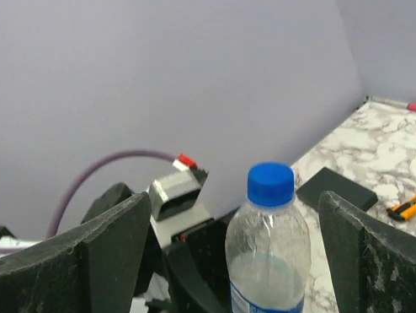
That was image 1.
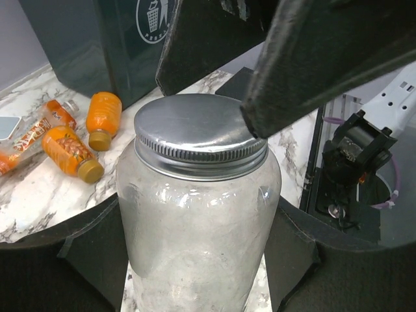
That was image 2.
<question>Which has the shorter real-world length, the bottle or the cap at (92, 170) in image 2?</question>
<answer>The cap</answer>
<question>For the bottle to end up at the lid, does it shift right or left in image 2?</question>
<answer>Right</answer>
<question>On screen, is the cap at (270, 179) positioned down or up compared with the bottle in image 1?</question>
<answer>Up</answer>
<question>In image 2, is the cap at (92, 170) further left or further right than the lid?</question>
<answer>Left</answer>
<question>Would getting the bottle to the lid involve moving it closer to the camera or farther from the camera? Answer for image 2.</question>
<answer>Closer</answer>
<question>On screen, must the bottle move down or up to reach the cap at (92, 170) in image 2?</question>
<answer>Down</answer>
